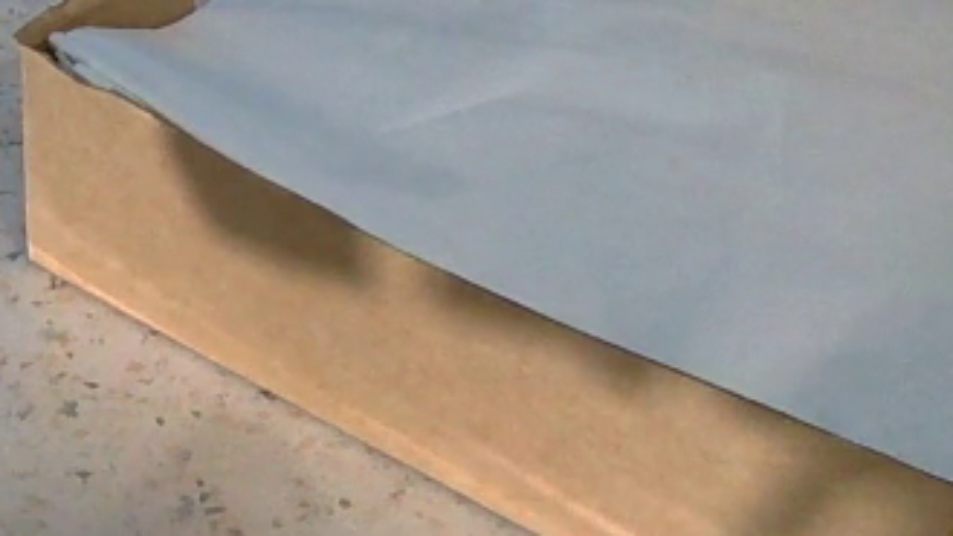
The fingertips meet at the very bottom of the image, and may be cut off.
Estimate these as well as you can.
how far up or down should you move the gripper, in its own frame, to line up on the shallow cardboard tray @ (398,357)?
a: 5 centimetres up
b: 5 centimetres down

b

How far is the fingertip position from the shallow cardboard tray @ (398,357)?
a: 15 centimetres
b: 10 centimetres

b

